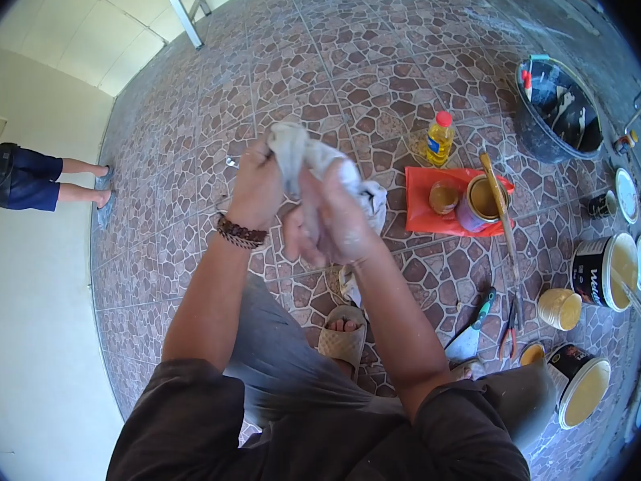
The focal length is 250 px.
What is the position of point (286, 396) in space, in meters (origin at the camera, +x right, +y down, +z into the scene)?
(-0.048, 0.231, 0.310)

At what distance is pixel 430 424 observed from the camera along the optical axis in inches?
7.71

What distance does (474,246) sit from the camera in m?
0.511

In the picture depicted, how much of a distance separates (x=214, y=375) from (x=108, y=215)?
5.030ft

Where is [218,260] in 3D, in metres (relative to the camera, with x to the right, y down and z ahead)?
(-0.106, 0.021, 0.241)

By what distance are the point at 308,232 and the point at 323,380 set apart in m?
0.236

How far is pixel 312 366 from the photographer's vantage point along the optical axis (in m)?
0.333

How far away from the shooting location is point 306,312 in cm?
63.6

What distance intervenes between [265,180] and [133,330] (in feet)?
4.118

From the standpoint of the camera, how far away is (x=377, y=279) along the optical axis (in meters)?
0.275

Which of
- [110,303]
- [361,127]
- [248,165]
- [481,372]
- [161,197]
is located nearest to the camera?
[248,165]

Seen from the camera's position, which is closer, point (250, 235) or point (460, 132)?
point (250, 235)

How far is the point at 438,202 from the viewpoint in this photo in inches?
20.63

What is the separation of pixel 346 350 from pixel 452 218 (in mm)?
402

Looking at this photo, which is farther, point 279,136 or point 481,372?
point 481,372

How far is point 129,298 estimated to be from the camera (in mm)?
951

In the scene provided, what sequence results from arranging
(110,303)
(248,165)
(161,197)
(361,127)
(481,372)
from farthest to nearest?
(110,303) > (161,197) > (361,127) > (481,372) > (248,165)

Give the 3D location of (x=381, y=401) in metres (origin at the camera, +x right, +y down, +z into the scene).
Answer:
(0.111, 0.276, 0.352)

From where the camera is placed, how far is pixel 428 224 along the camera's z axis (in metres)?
0.551

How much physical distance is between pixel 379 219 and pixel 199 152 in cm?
75.7

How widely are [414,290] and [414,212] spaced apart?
186 mm

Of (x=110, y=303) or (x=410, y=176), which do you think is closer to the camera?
(x=410, y=176)

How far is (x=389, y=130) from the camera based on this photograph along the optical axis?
611mm
